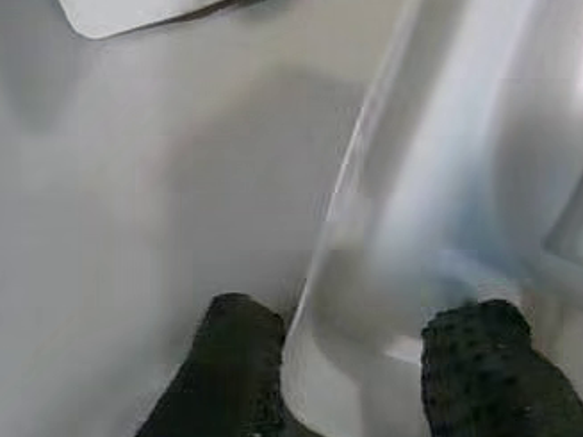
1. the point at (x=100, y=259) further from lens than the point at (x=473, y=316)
yep
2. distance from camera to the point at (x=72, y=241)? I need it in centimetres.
12.2
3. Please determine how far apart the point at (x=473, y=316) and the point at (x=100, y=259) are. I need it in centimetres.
6.2
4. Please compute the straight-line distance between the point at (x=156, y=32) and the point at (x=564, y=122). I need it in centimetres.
8.1
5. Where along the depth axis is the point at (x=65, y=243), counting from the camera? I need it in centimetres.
12.2
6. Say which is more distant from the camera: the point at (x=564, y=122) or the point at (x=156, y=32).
point at (x=156, y=32)
